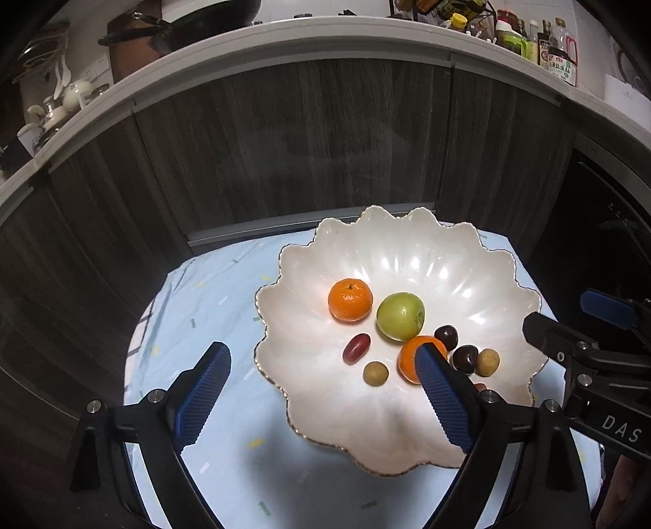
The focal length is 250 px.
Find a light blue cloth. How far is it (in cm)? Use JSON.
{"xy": [258, 474], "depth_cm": 16.9}
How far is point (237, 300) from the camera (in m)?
0.311
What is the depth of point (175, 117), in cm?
32.6
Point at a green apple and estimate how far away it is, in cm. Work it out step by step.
Position in the image: (401, 313)
Opposite edges: (400, 292), (400, 340)
Apparent size = 340 − 292 = 48 px
Actual size ≈ 4.7 cm
Distance = focal length × actual size / apparent size = 250 × 4.7 / 48 = 24.5 cm
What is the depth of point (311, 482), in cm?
16.5
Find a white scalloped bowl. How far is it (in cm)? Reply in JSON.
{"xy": [387, 427], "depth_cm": 18.7}
